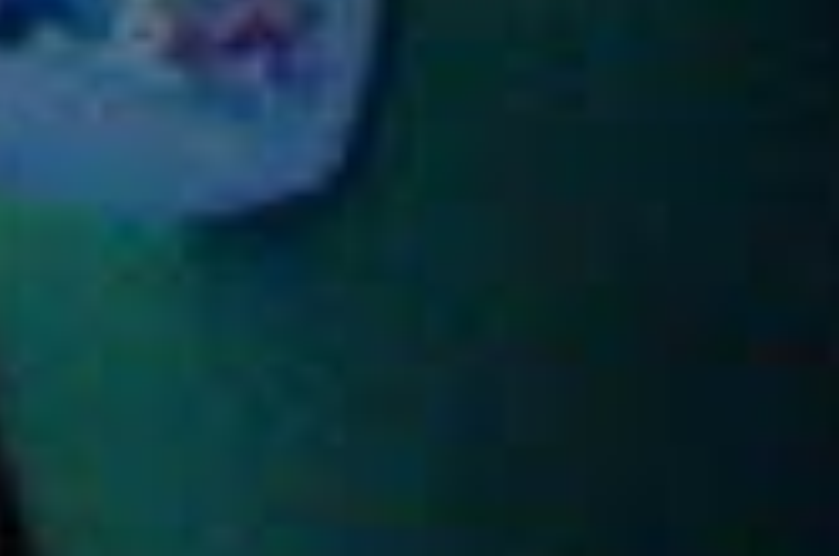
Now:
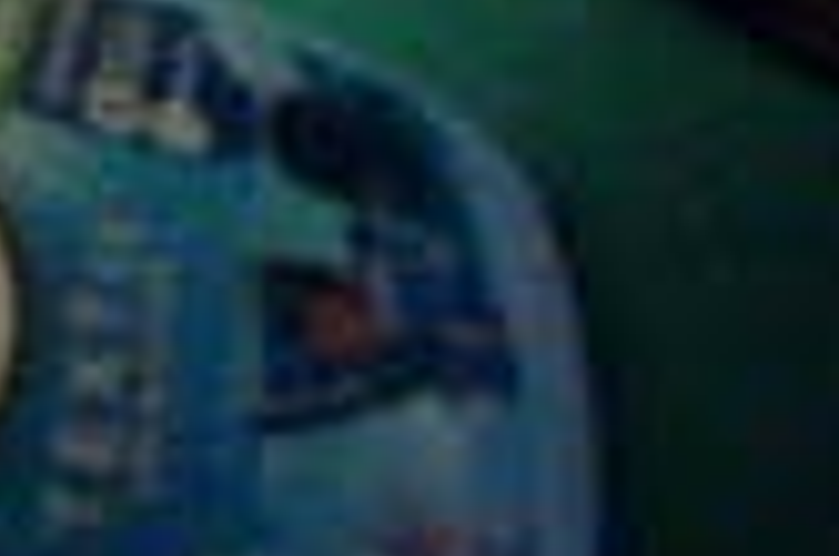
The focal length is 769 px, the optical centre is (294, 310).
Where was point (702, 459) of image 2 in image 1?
out of view
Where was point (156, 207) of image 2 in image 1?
out of view
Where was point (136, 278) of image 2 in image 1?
out of view
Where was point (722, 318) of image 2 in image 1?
out of view
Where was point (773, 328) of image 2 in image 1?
out of view
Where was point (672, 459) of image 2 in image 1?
out of view
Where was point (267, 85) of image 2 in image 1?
out of view
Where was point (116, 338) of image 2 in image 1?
out of view
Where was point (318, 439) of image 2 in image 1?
out of view
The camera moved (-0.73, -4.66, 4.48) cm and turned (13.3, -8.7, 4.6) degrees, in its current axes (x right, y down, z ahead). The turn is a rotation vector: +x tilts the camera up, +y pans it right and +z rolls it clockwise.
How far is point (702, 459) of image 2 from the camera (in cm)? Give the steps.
In image 1: out of view, so can't triangulate
Depth: about 8.4 cm
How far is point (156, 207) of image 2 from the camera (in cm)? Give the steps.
In image 1: out of view, so can't triangulate
Depth: about 6.9 cm
